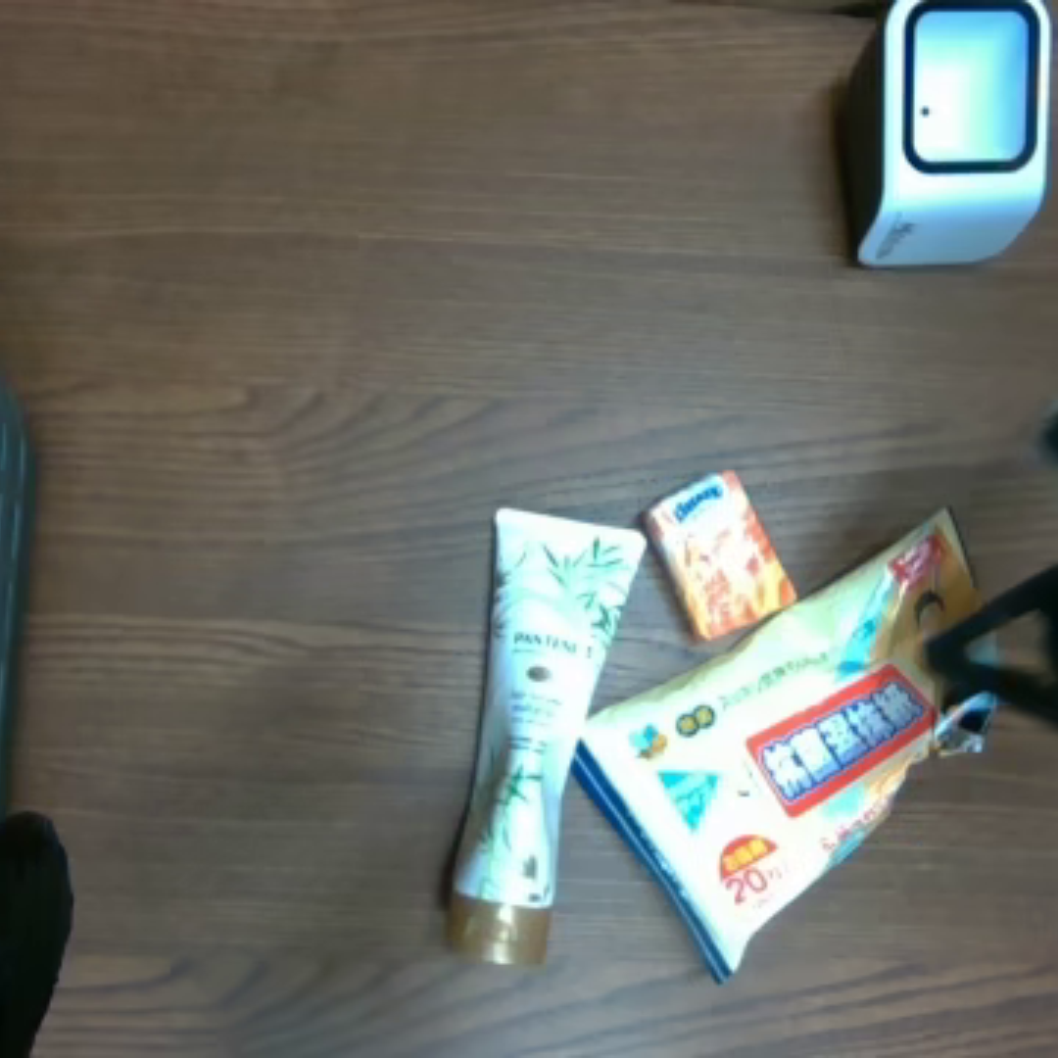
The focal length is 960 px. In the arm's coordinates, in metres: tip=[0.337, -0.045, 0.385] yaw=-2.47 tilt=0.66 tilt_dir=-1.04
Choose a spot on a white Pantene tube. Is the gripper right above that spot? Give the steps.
White Pantene tube: at (562, 559)
Going straight down, the gripper lands at: (462, 750)
Gap right in the picture ≈ 0.047 m
Gap up in the picture ≈ 0.094 m
Picture right, in the arm's axes = (cos(yaw), sin(yaw)) = (cos(-2.47), sin(-2.47)) = (-0.783, -0.622)
Picture up, in the arm's axes = (-sin(yaw), cos(yaw)) = (0.622, -0.783)
Move = gap right × picture right + gap up × picture up = 0.047 × (-0.783, -0.622) + 0.094 × (0.622, -0.783) = (0.022, -0.103) m
Target = tip + move = (0.337, -0.045) + (0.022, -0.103) = (0.359, -0.148) m
Length of the move = √(0.022² + (-0.103)²) = 0.105 m
Lined up (within 0.02 m)? 0.105 ≥ 0.02, so no
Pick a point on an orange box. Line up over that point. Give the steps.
Orange box: at (706, 530)
Going straight down, the gripper lands at: (462, 750)
Gap right in the picture ≈ 0.119 m
Gap up in the picture ≈ 0.110 m
Picture right, in the arm's axes = (cos(yaw), sin(yaw)) = (cos(-2.47), sin(-2.47)) = (-0.783, -0.622)
Picture up, in the arm's axes = (-sin(yaw), cos(yaw)) = (0.622, -0.783)
Move = gap right × picture right + gap up × picture up = 0.119 × (-0.783, -0.622) + 0.110 × (0.622, -0.783) = (-0.025, -0.160) m
Target = tip + move = (0.337, -0.045) + (-0.025, -0.160) = (0.312, -0.205) m
Length of the move = √((-0.025)² + (-0.160)²) = 0.162 m
Lined up before moving (within 0.02 m)? 0.162 ≥ 0.02, so no
